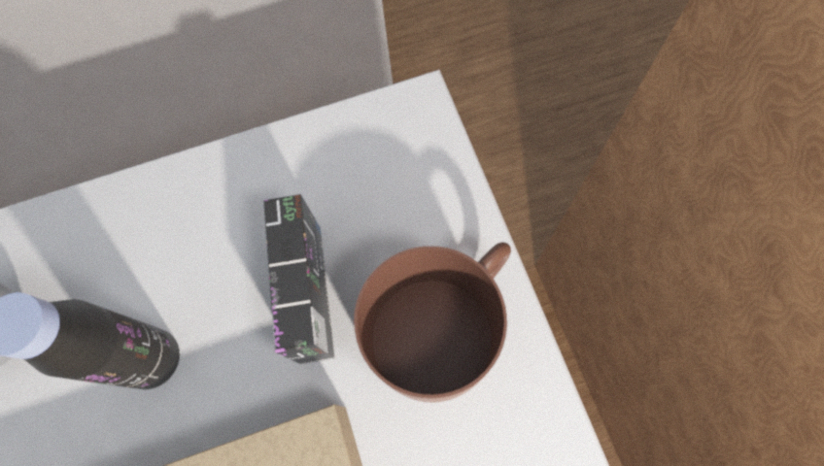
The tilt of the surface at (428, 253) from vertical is 1 degree.
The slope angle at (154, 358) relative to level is 90 degrees.
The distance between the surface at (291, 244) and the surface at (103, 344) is 5in.
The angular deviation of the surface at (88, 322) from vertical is 17 degrees.
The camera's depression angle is 70 degrees.
